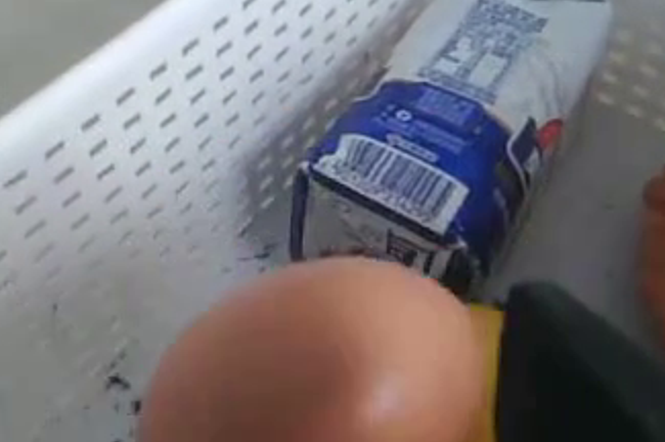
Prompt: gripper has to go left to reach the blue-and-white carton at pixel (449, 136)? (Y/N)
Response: N

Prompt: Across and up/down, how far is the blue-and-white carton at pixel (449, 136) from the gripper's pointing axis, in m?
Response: 0.050 right, then 0.022 down

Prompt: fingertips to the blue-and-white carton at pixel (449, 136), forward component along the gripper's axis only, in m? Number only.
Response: 0.109

